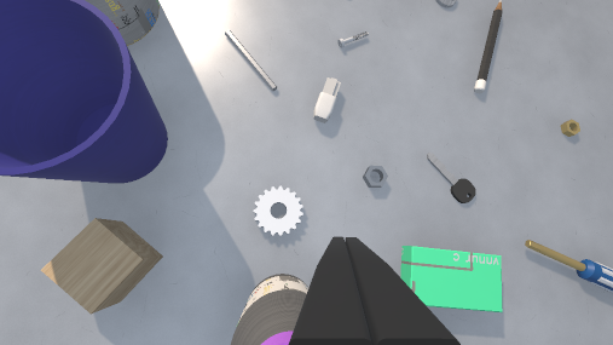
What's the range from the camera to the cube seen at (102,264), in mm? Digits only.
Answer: 198
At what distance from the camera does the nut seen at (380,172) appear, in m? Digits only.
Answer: 0.258
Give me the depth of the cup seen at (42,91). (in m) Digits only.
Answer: 0.208
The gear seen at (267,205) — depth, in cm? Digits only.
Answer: 24.2
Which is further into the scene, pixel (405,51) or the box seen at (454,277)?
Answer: pixel (405,51)
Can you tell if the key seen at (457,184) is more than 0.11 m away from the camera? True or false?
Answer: true
